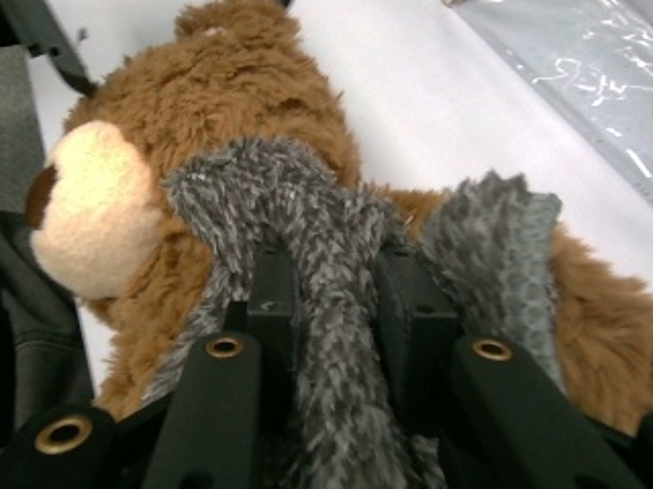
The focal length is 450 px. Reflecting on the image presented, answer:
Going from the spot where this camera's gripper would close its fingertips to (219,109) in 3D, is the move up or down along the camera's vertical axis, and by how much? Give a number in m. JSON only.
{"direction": "up", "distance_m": 0.059}

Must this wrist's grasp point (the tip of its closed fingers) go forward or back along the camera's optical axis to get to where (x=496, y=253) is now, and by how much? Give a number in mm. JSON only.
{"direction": "back", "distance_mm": 23}

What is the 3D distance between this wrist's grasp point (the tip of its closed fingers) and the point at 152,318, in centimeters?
5.8

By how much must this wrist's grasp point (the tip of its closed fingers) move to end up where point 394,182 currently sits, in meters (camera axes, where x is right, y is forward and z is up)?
(0.040, 0.145, 0.042)

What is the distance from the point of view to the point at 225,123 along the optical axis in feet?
0.548

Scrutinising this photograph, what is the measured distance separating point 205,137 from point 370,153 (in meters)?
0.126

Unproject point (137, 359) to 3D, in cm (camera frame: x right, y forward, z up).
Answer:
(-5.4, 12.3, -3.3)

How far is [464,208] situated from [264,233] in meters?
0.044

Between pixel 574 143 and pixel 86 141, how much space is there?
25.9 cm

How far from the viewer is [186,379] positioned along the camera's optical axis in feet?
0.195

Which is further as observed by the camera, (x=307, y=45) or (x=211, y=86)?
(x=307, y=45)

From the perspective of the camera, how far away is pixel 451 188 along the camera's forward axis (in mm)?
254

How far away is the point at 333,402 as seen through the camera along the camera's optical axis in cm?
7.0

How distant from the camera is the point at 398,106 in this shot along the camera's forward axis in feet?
0.938

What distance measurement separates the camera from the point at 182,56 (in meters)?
0.181

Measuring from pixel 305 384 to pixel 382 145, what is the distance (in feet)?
0.714

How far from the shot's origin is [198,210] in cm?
10.8

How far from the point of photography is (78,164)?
158 mm

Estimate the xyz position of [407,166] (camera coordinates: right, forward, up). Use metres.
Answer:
(0.046, 0.263, 0.046)

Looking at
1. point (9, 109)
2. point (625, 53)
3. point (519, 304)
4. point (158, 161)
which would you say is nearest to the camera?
point (519, 304)

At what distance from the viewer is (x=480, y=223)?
0.308 ft

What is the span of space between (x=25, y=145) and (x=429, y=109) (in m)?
1.284

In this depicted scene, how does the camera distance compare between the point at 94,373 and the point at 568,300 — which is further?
the point at 94,373

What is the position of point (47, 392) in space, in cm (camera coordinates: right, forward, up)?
(-18.7, 28.1, -10.0)

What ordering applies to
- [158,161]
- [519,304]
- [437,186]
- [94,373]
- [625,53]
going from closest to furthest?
[519,304] → [158,161] → [94,373] → [437,186] → [625,53]

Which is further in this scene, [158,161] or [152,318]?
[158,161]

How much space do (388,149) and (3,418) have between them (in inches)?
11.41
